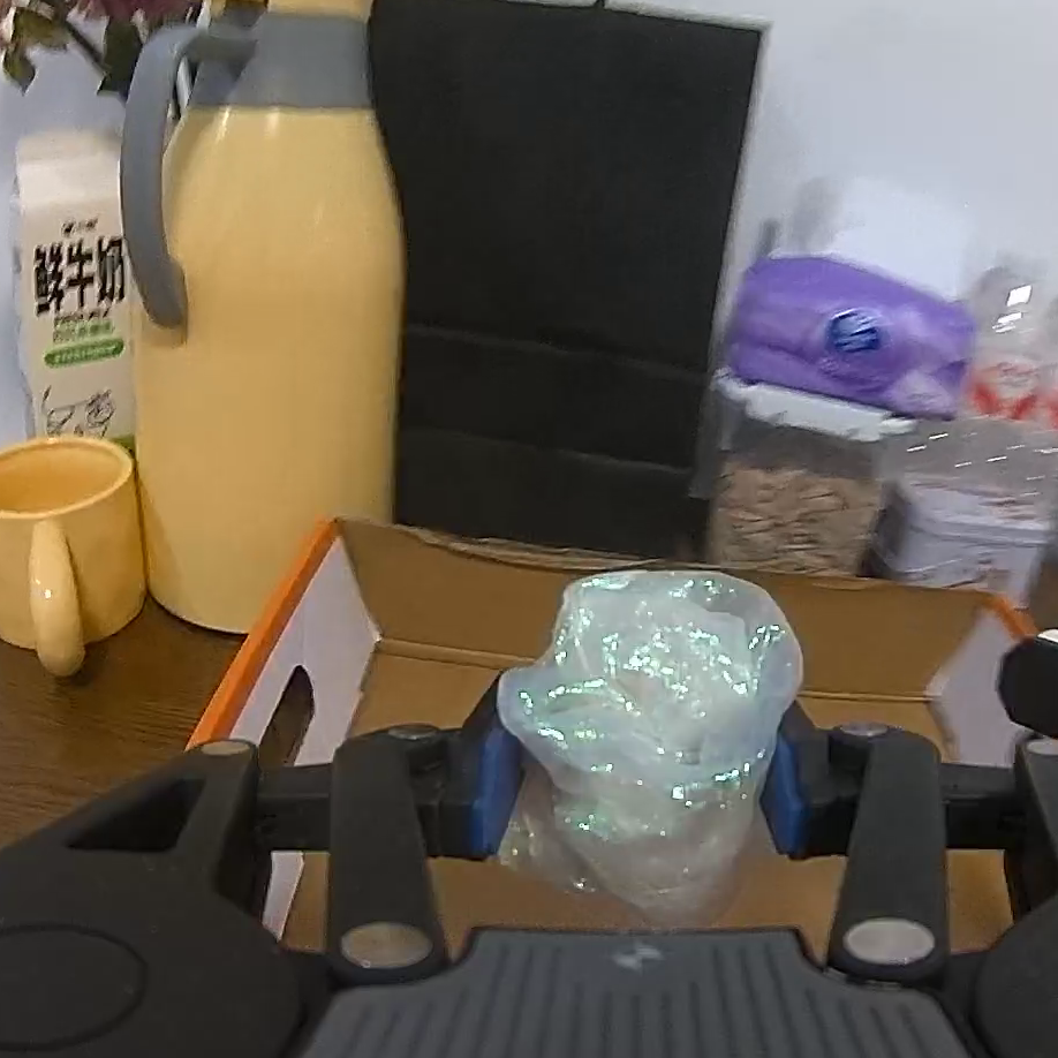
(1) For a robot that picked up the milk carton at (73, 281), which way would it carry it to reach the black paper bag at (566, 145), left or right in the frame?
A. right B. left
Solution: A
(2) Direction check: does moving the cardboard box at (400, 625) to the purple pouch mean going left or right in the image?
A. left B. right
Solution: B
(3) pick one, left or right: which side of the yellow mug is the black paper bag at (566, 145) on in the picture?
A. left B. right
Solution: B
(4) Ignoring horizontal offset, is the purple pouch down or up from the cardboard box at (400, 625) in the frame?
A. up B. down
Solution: A
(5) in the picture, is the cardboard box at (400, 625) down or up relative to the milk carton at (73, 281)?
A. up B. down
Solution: B
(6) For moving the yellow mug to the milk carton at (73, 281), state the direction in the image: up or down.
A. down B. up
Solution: B
